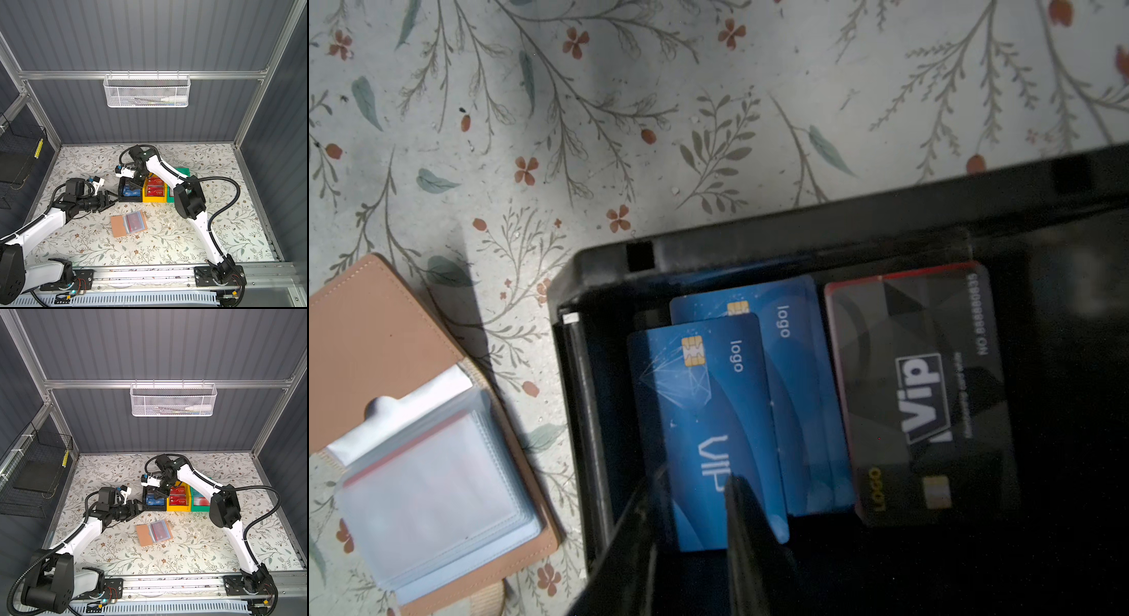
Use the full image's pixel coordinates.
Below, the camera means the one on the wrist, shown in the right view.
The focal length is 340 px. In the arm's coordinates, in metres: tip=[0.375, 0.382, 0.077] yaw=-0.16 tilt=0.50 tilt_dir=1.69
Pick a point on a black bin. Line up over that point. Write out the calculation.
Black bin: at (752, 234)
Spot straight below the gripper: (709, 436)
Offset right in the picture ≈ 0.016 m
Offset up in the picture ≈ 0.063 m
Picture right, in the arm's axes = (cos(yaw), sin(yaw)) = (cos(-0.16), sin(-0.16)) = (0.987, -0.159)
Picture up, in the arm's axes = (-sin(yaw), cos(yaw)) = (0.159, 0.987)
Move = offset right × picture right + offset up × picture up = 0.016 × (0.987, -0.159) + 0.063 × (0.159, 0.987) = (0.026, 0.060) m
New position = tip + move = (0.375, 0.382) + (0.026, 0.060) = (0.401, 0.442) m
Distance to move = √(0.026² + 0.060²) = 0.065 m
Already lined up (within 0.02 m)? 0.065 ≥ 0.02, so no
